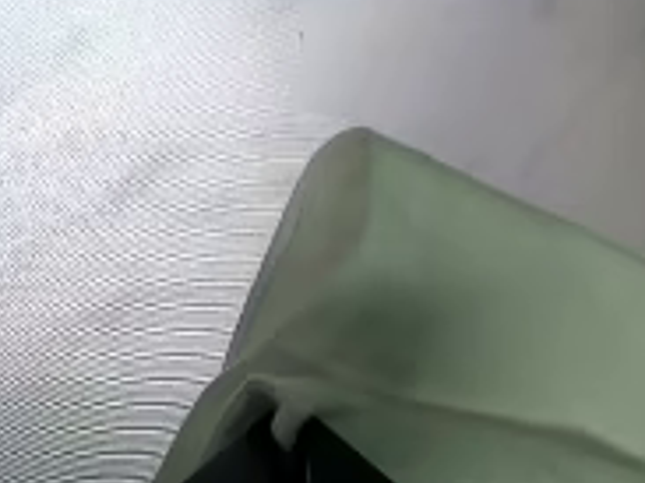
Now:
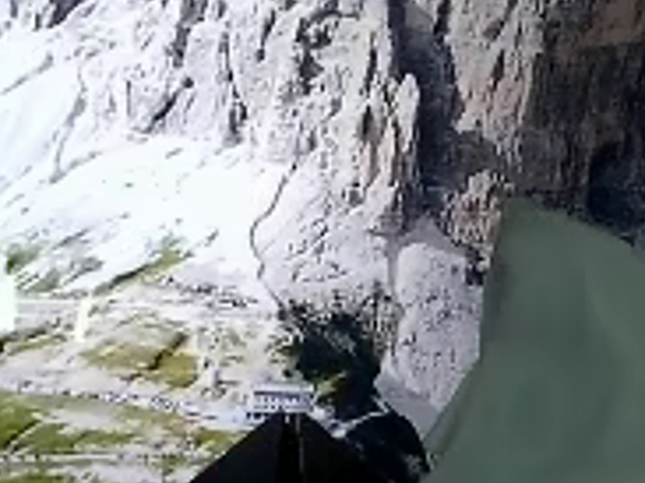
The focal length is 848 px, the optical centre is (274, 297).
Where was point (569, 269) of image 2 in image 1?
out of view
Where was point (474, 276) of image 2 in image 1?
out of view
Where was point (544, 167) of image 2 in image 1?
out of view
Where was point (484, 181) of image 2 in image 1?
out of view
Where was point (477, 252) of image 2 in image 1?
out of view
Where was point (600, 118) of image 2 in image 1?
out of view
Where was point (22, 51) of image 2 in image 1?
out of view
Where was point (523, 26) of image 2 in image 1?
out of view
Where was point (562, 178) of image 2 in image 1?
out of view
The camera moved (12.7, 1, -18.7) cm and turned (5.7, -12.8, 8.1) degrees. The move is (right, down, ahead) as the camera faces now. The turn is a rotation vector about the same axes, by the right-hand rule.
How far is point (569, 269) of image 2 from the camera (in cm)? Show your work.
Same point in image 1: out of view, so can't triangulate
Depth ≈ 46.3 cm
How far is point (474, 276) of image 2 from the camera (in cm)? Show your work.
Same point in image 1: out of view, so can't triangulate
Depth ≈ 45.2 cm
